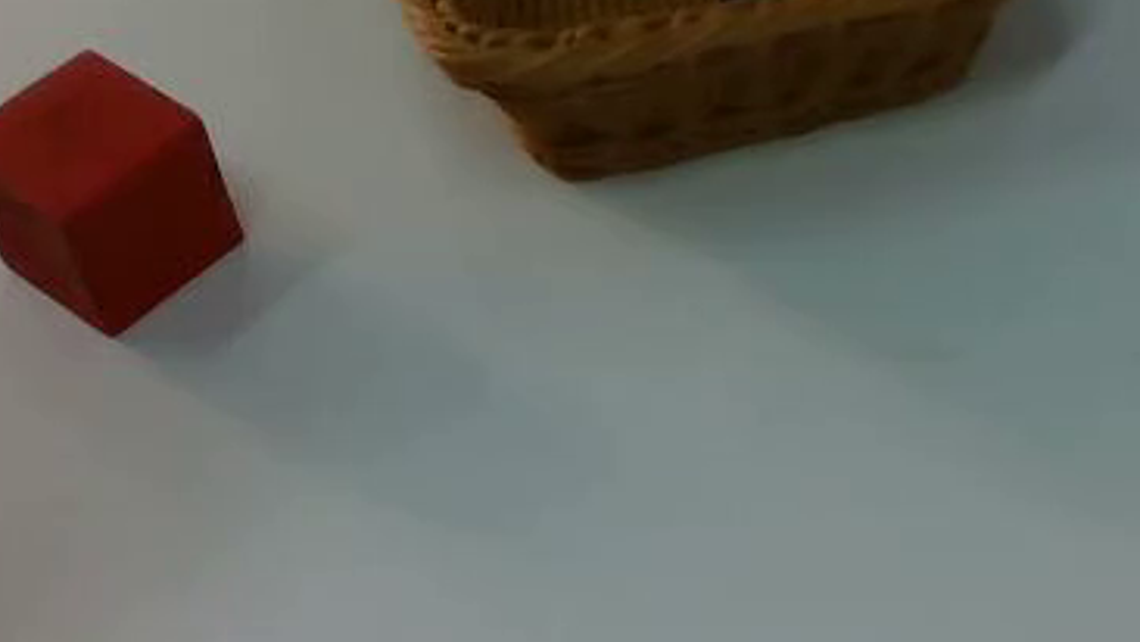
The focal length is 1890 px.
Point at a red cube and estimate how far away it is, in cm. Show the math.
Position in the image: (95, 179)
Opposite edges: (32, 88), (171, 291)
Apparent size = sqrt((171 - 32)^2 + (291 - 88)^2) = 246 px
Actual size ≈ 6.6 cm
Distance = focal length * actual size / apparent size = 1890 * 6.6 / 246 = 50.7 cm
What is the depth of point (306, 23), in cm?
61.7
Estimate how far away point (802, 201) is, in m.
0.553
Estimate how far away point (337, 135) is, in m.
0.581
